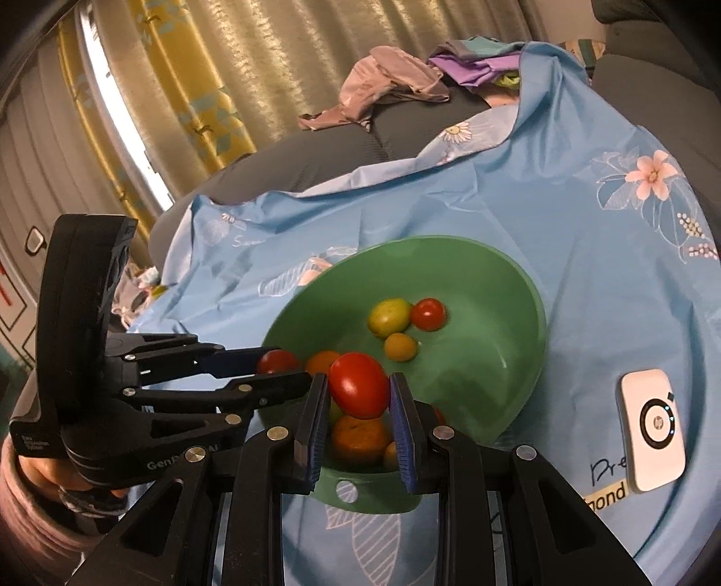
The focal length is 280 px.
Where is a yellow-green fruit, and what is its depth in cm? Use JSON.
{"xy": [389, 318], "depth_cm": 25.5}
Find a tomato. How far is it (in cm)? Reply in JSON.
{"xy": [359, 383], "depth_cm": 10.7}
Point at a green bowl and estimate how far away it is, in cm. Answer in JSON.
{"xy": [479, 367], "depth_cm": 20.5}
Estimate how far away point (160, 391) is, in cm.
10.0
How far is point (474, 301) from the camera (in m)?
0.228
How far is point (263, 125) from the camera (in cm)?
84.9
